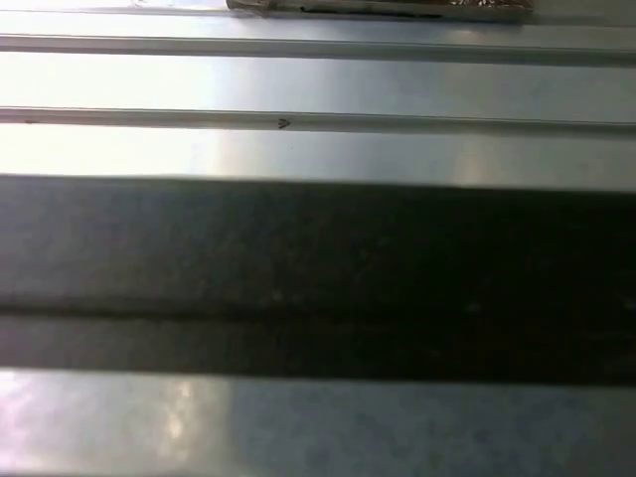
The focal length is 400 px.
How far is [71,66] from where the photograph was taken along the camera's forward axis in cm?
20.6

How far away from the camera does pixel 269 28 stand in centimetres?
20.7

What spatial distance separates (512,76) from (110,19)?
216 millimetres

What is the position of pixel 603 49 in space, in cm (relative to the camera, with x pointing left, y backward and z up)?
(-15.2, -20.6, 10.2)

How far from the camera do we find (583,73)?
0.205 metres

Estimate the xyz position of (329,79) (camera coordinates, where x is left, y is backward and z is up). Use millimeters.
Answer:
(-7, -206, 85)

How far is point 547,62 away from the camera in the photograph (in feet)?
0.677

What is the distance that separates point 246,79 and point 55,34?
0.347ft

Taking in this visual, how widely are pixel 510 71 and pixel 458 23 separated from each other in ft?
0.123

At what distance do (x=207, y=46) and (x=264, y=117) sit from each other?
1.96 inches

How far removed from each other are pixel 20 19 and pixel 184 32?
0.291 ft

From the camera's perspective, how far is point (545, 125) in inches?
7.90

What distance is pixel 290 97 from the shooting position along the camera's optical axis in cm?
20.5

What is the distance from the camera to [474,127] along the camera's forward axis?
203 mm

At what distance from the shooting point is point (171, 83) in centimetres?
20.6

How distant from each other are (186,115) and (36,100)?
7.9 centimetres

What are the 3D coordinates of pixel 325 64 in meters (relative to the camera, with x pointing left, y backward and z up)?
(-0.005, -0.206, 0.094)

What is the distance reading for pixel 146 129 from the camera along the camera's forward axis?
0.203m
